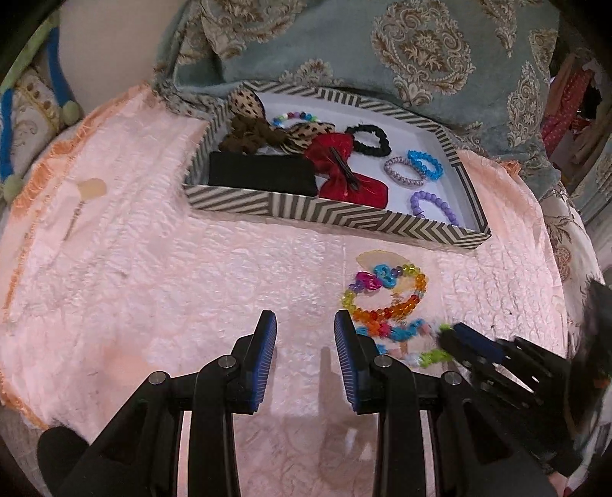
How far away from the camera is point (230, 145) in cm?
20.7

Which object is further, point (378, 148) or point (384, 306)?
point (378, 148)

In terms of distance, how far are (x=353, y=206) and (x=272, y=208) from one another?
0.07 metres

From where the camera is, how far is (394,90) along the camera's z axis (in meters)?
0.30

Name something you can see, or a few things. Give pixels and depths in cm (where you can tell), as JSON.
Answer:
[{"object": "teal patterned cushion", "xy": [382, 50]}, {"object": "black scrunchie", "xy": [369, 139], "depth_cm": 29.6}, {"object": "box", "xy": [337, 212], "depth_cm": 19.9}, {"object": "red bow", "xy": [337, 161], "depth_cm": 22.7}]

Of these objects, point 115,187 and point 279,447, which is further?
point 115,187

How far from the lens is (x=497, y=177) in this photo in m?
0.30

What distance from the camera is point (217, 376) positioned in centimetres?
6.9

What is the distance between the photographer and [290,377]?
14.7cm

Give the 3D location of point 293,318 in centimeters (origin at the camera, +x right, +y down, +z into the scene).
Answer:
(-0.9, 4.6, 17.0)

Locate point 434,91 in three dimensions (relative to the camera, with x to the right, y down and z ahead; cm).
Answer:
(22.9, -29.5, 29.6)

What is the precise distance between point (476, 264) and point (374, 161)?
183 mm

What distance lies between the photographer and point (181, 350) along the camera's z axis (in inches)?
5.53

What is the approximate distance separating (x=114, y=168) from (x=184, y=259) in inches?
8.02

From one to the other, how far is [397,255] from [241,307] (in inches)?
5.89

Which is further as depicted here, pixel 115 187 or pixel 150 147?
pixel 150 147

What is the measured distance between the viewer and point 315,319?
0.17 m

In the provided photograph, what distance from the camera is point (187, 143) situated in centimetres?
24.0
